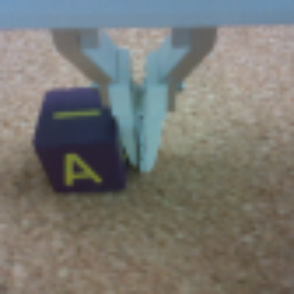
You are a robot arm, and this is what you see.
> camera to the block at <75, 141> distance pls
about 14.5 centimetres
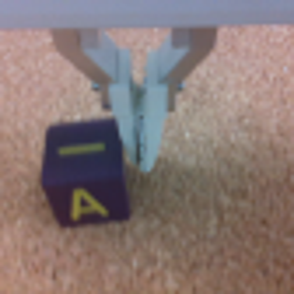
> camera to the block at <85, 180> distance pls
about 15.1 centimetres
